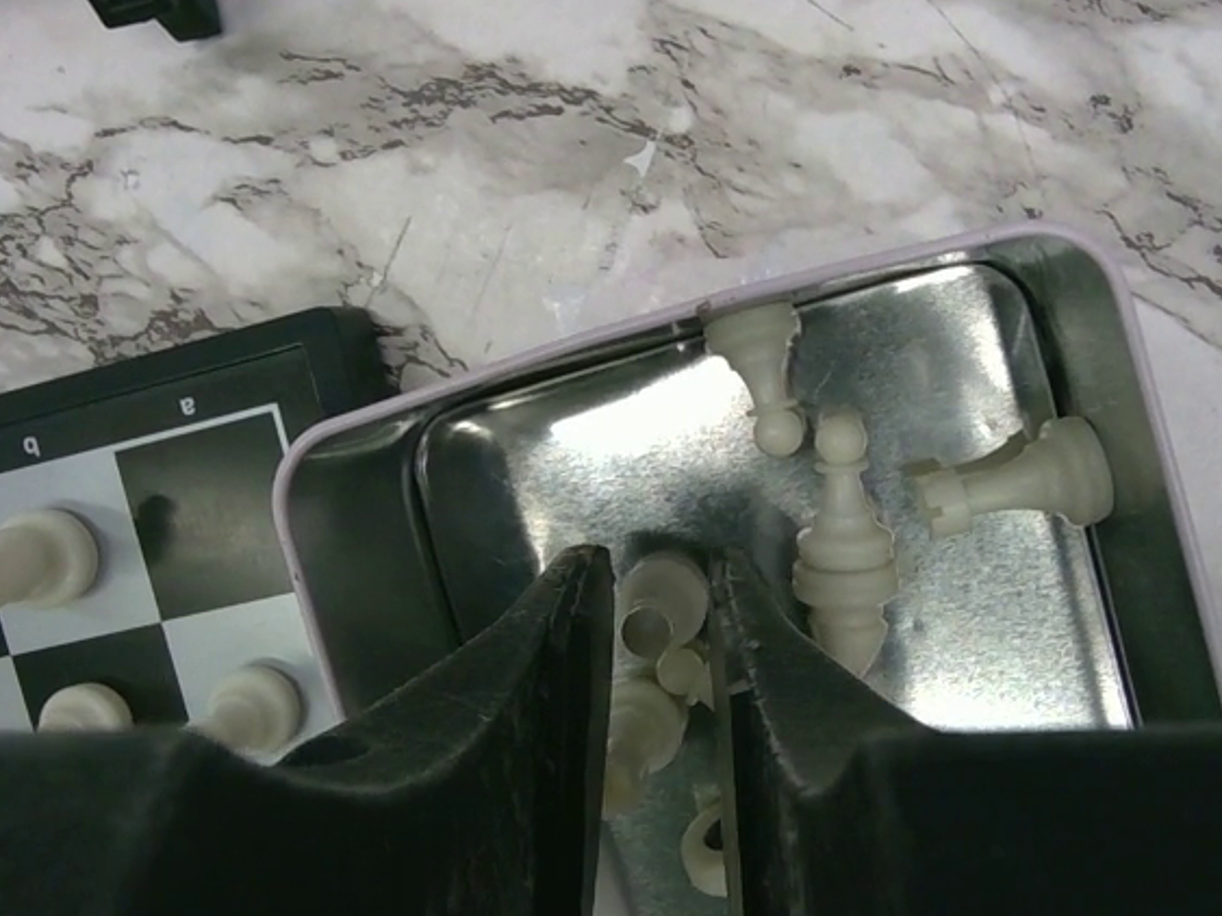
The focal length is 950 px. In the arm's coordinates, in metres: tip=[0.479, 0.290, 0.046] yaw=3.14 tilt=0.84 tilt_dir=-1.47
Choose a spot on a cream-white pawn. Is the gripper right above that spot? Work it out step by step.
Cream-white pawn: at (849, 543)
Going straight down, the gripper lands at: (675, 547)
Error right in the image ≈ 0.030 m
Error up in the image ≈ 0.003 m
Image right, in the arm's axes = (cos(yaw), sin(yaw)) = (cos(3.14), sin(3.14)) = (-1.000, 0.002)
Image up, in the arm's axes = (-sin(yaw), cos(yaw)) = (-0.002, -1.000)
Move = error right × image right + error up × image up = 0.030 × (-1.000, 0.002) + 0.003 × (-0.002, -1.000) = (-0.030, -0.003) m
Goal = tip + move = (0.479, 0.290) + (-0.030, -0.003) = (0.449, 0.287) m
Distance to move = √((-0.030)² + (-0.003)²) = 0.030 m
Lined up (within 0.02 m)? 0.030 ≥ 0.02, so no
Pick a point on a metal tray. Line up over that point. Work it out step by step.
Metal tray: at (580, 446)
Going straight down, the gripper lands at: (675, 547)
Error right in the image ≈ -0.018 m
Error up in the image ≈ 0.019 m
Image right, in the arm's axes = (cos(yaw), sin(yaw)) = (cos(3.14), sin(3.14)) = (-1.000, 0.002)
Image up, in the arm's axes = (-sin(yaw), cos(yaw)) = (-0.002, -1.000)
Move = error right × image right + error up × image up = -0.018 × (-1.000, 0.002) + 0.019 × (-0.002, -1.000) = (0.018, -0.019) m
Goal = tip + move = (0.479, 0.290) + (0.018, -0.019) = (0.497, 0.271) m
Distance to move = √(0.018² + (-0.019)²) = 0.026 m
Already lined up (within 0.02 m)? 0.026 ≥ 0.02, so no
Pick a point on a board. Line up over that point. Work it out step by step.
Board: at (139, 446)
Going straight down, the gripper lands at: (675, 547)
Error right in the image ≈ -0.094 m
Error up in the image ≈ 0.020 m
Image right, in the arm's axes = (cos(yaw), sin(yaw)) = (cos(3.14), sin(3.14)) = (-1.000, 0.002)
Image up, in the arm's axes = (-sin(yaw), cos(yaw)) = (-0.002, -1.000)
Move = error right × image right + error up × image up = -0.094 × (-1.000, 0.002) + 0.020 × (-0.002, -1.000) = (0.094, -0.020) m
Goal = tip + move = (0.479, 0.290) + (0.094, -0.020) = (0.573, 0.270) m
Distance to move = √(0.094² + (-0.020)²) = 0.096 m
Already lined up (within 0.02 m)? 0.096 ≥ 0.02, so no
